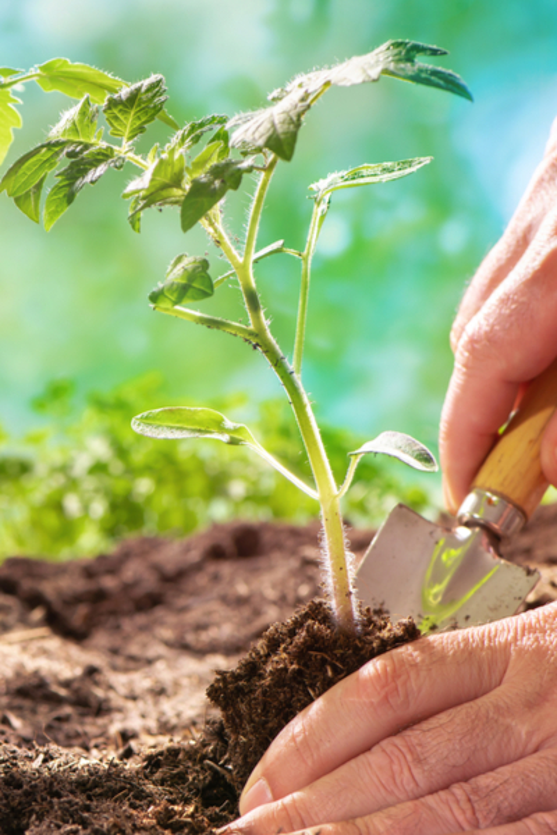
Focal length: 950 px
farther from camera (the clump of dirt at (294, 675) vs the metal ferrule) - the metal ferrule
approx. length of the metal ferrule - 2.4 cm
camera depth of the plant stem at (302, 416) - 26.5 cm
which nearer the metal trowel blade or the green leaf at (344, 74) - the green leaf
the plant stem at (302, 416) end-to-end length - 13.4 cm
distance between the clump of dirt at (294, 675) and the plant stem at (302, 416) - 7.3 cm
